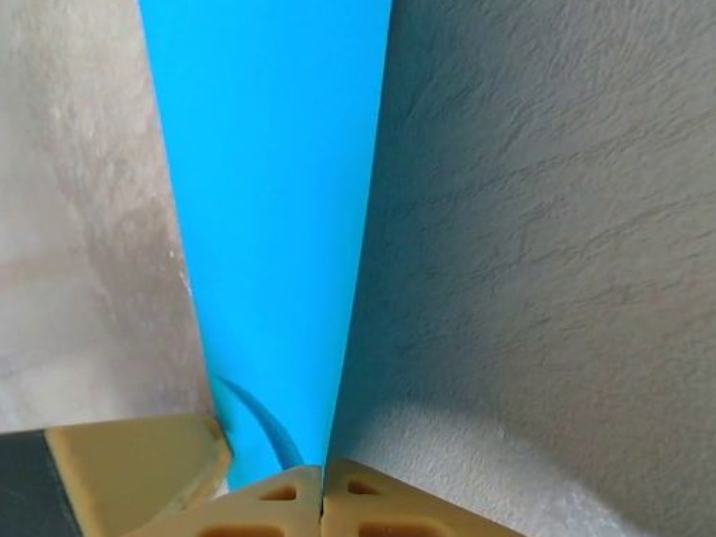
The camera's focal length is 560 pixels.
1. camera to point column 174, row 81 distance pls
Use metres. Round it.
0.13 m.
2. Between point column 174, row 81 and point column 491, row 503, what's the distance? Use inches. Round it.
5 in.
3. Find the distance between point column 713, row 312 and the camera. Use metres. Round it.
0.07 m.
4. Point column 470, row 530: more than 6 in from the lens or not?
No.
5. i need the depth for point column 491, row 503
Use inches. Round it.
4 in.
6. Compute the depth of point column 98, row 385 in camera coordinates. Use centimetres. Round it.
26 cm.
